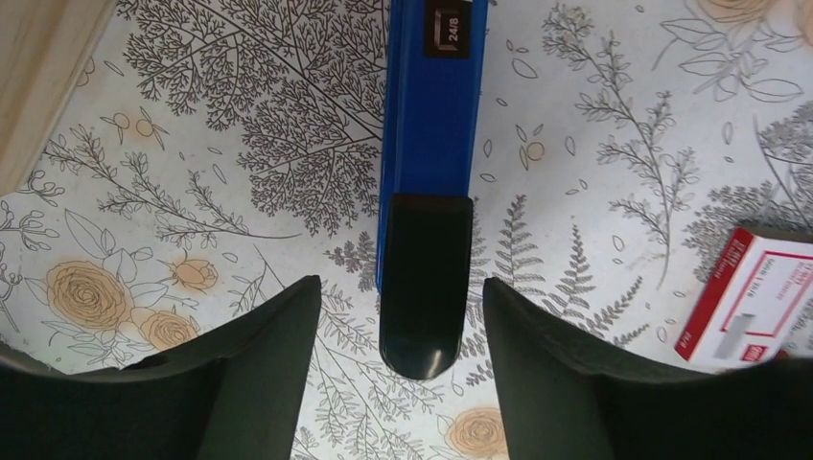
Relative to the camera, the blue stapler sits at a depth of 111 millimetres.
Compared with the jaws, the white-and-red cardboard box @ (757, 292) is off to the right.
The along-axis distance from the fingertips to the white-and-red cardboard box works out to 14 millimetres.
The lateral move that lines the hand up with the blue stapler is 10 millimetres to the right.
